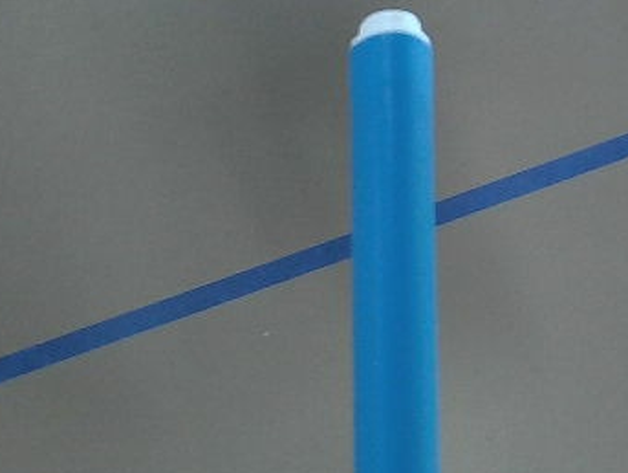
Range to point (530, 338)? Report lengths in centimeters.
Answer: Roughly 38 centimeters
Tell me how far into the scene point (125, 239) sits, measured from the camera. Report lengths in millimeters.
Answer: Roughly 379 millimeters
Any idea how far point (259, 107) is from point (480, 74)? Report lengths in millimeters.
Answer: Roughly 102 millimeters
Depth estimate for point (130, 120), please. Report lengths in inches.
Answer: Roughly 15 inches
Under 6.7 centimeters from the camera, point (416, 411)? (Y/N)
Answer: N
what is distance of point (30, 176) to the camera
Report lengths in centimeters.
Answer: Roughly 38 centimeters
